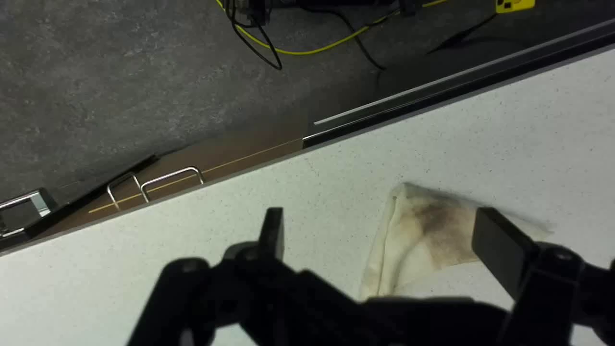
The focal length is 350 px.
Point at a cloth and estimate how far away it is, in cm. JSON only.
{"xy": [421, 244], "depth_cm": 46.1}
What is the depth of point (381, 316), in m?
0.083
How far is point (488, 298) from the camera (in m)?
0.510
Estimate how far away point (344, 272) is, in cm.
50.3
